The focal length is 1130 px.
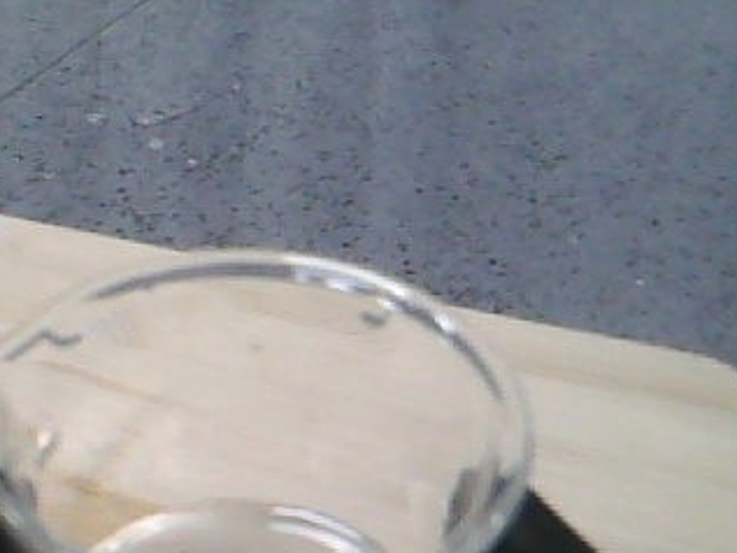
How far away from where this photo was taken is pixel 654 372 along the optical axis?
20.8 cm

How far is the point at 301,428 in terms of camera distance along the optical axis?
0.530ft

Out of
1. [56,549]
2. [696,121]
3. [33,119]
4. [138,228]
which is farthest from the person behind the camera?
[696,121]

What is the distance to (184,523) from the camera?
15.3 centimetres

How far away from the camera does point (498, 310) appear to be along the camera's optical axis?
0.26 metres

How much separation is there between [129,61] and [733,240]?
0.644 ft

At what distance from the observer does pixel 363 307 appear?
16.8 centimetres

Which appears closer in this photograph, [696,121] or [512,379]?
[512,379]

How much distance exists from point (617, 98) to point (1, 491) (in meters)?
0.29

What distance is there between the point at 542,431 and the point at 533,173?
137mm

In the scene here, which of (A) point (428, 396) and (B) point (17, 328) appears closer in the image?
(A) point (428, 396)

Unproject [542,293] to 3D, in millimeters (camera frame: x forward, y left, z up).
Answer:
(265, -39, -4)

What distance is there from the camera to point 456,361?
0.18 metres

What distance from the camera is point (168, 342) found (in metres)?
0.15

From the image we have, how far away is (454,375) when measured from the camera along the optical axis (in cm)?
18.1

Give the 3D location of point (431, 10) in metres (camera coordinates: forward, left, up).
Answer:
(0.428, -0.023, 0.099)

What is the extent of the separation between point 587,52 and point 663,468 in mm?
237
